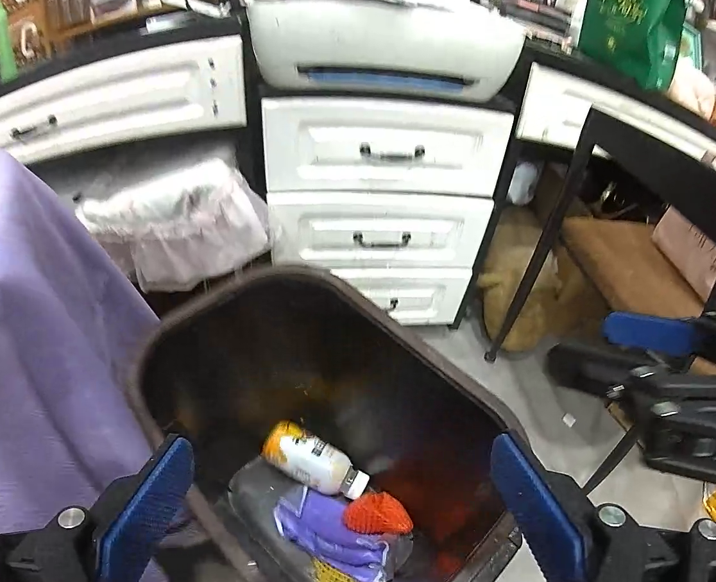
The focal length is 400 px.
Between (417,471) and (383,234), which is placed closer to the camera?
(417,471)

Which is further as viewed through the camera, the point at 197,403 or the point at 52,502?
the point at 197,403

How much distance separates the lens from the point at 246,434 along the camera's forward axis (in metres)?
0.464

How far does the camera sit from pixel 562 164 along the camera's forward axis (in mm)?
942

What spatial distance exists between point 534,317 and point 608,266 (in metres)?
0.344

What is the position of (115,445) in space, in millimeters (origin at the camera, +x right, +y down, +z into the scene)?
(-134, 83, 175)

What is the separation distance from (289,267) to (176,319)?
0.378ft

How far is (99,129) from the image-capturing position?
524 mm

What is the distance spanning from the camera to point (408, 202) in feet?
2.342

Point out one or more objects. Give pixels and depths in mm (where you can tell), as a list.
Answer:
- printer (380, 43): 482 mm
- dark trash bin (188, 319): 315 mm
- purple-clothed table (47, 323): 141 mm
- orange net (377, 512)
- purple wrapper (335, 528): 424 mm

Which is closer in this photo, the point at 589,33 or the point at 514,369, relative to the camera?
the point at 589,33

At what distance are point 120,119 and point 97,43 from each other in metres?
0.165

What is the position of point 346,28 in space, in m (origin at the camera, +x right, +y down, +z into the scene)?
(-0.012, -0.366, 0.459)

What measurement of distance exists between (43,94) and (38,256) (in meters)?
0.558

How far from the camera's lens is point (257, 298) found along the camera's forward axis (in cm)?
35.8

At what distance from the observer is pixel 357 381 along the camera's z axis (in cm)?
39.2

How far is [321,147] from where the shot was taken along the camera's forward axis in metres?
0.629

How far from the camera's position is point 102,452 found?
0.161m
